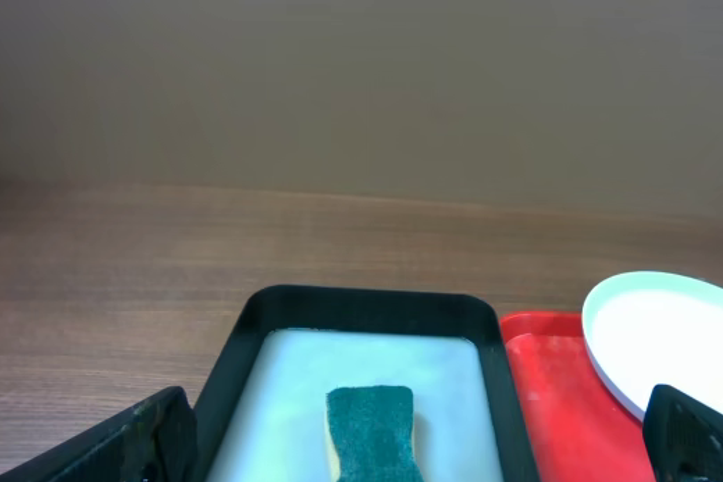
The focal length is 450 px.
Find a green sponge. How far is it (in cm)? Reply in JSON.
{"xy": [369, 410], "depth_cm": 26.4}
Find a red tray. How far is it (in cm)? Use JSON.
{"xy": [584, 432], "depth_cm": 29.8}
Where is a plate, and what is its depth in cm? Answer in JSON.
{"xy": [677, 334], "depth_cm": 38.2}
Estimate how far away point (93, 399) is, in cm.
29.0
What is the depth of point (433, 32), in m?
0.519
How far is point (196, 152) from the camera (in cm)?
58.0
